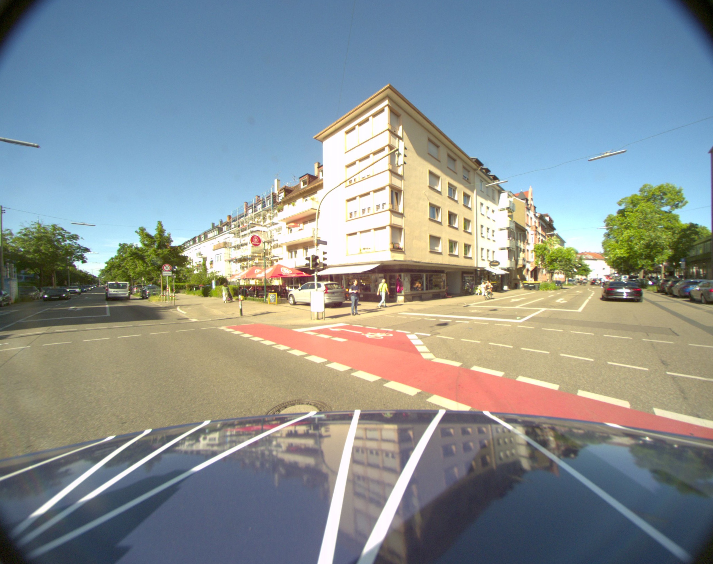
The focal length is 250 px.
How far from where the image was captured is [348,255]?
20346 mm

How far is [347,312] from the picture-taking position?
1393 centimetres

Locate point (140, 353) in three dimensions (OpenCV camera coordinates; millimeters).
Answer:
(-5344, 1677, 6157)

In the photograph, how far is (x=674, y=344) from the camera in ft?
21.5

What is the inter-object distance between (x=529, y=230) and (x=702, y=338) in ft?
164

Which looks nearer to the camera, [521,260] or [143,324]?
[143,324]

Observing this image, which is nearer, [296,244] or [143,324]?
[143,324]

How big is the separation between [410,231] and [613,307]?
12.8 m

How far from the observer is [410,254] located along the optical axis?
62.7 ft

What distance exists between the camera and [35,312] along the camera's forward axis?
15674mm

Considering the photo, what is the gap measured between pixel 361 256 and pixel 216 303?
12379mm

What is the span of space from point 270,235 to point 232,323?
24063 millimetres

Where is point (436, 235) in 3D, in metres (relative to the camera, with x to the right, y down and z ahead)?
(6.88, -4.34, 22.01)

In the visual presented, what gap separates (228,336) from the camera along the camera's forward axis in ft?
26.8

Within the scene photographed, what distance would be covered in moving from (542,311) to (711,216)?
34979 millimetres

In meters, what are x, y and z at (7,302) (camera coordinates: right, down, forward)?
(-29.06, 1.49, 20.78)

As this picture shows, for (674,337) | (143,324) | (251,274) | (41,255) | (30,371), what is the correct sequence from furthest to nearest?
(41,255) > (251,274) > (143,324) > (674,337) > (30,371)

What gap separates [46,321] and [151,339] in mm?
9082

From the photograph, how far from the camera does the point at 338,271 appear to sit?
61.6 ft

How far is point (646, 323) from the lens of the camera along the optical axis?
9451mm

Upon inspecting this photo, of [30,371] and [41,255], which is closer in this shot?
[30,371]

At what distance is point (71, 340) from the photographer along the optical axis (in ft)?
25.2

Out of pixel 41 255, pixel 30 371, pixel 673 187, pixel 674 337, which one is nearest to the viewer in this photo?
pixel 30 371
